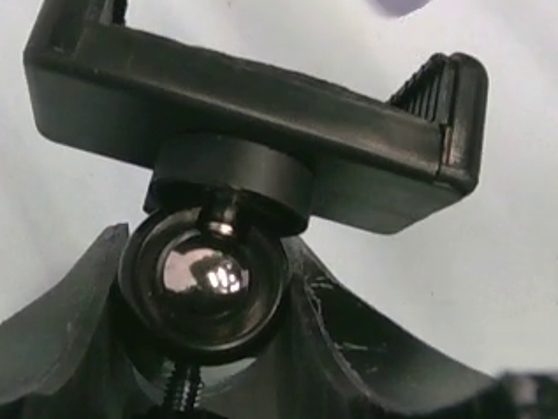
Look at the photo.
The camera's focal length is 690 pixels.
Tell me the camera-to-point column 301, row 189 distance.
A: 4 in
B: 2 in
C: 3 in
A
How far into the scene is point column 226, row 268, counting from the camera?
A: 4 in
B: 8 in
A
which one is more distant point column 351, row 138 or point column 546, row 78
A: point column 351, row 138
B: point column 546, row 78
B
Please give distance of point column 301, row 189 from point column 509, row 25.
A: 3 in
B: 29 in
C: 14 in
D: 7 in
C
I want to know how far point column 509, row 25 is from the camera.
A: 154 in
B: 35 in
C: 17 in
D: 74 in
C
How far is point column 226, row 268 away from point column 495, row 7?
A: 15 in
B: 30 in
A
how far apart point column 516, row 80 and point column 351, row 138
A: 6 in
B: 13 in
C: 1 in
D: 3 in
B
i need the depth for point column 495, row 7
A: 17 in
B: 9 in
A
